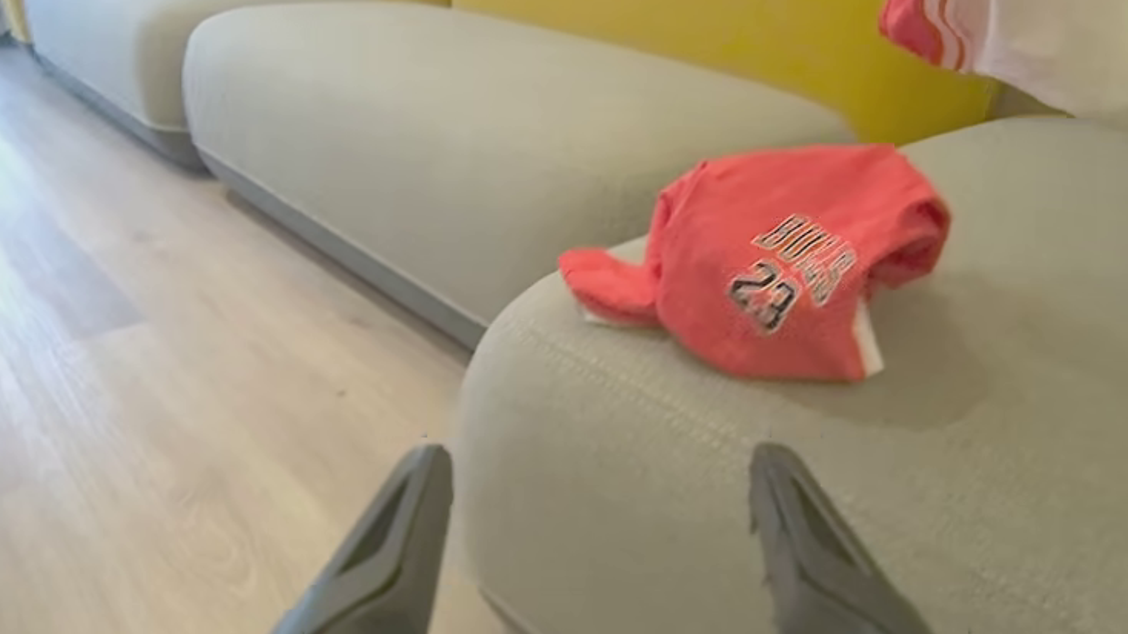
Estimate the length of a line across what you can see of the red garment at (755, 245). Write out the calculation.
Real span ≈ 11.7 cm
Endpoints: (755, 154), (755, 376)
Span in pixels = 376 − 154 = 222 px
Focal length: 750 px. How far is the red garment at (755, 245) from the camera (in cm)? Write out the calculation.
Distance from the camera = focal length × real span ÷ span in pixels = 750 × 11.7 ÷ 222 = 39.5 cm
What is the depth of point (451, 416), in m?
0.950
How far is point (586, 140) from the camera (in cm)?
80.1
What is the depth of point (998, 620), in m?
0.319
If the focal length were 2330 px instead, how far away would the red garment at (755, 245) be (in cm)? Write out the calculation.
Distance from the camera = focal length × real span ÷ span in pixels = 2330 × 11.7 ÷ 222 = 122.8 cm
